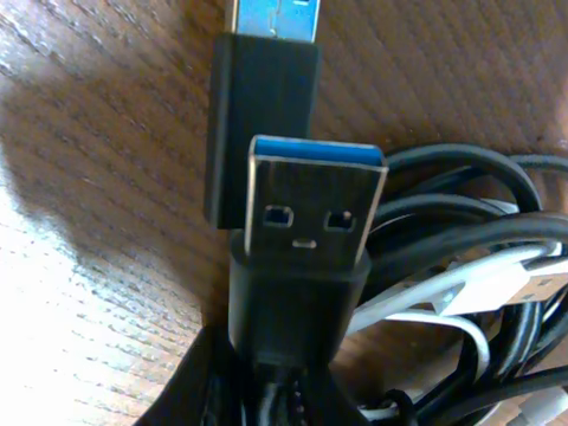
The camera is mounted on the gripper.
[request] Is a blue-tongued plug in the frame? (Y/N)
[reply] Y.
